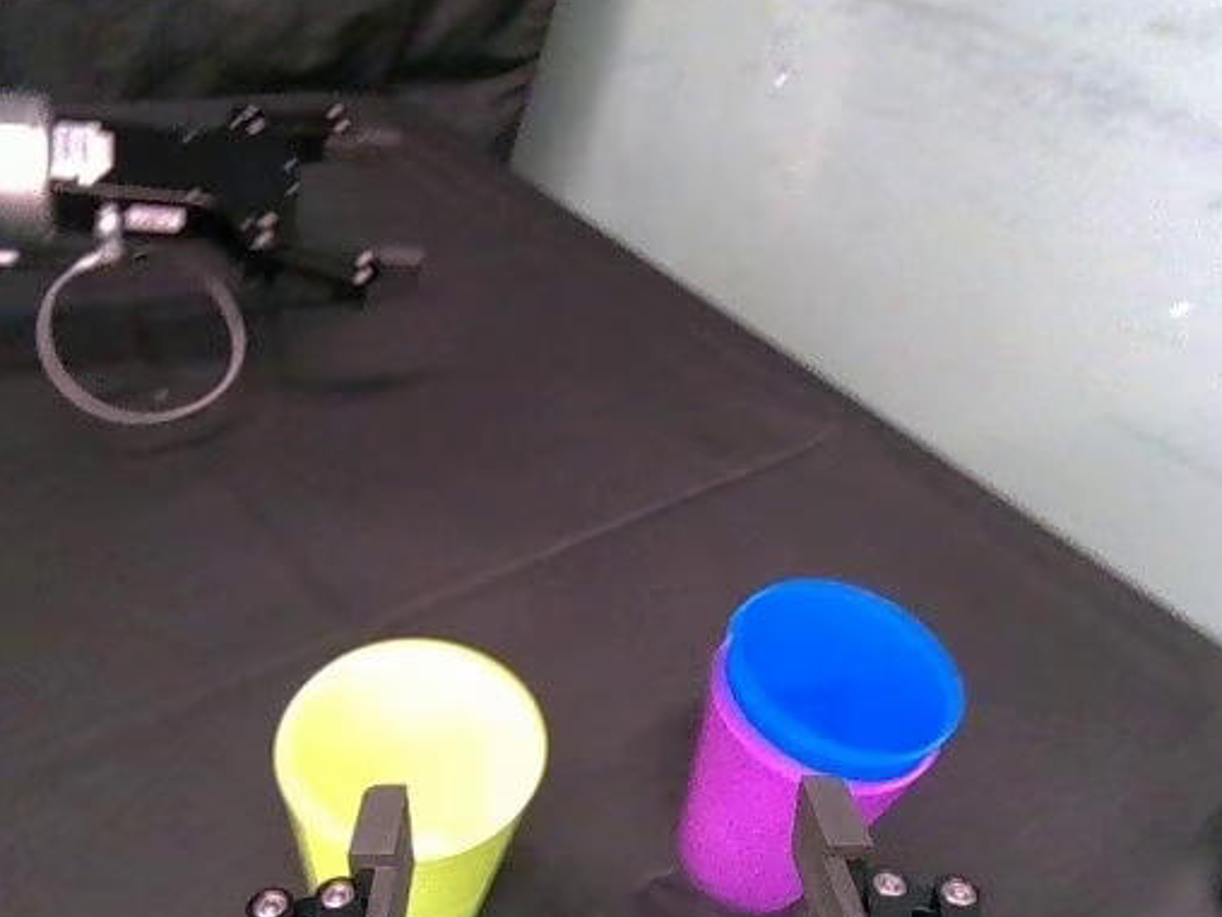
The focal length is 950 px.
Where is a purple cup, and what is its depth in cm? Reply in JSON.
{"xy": [751, 814], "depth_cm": 26.4}
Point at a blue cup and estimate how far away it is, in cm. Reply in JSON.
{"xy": [845, 679], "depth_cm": 29.5}
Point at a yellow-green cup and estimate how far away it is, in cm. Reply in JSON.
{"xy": [410, 761], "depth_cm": 26.5}
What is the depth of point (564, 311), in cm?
59.7
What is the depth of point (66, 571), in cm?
36.4
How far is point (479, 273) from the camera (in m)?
0.621
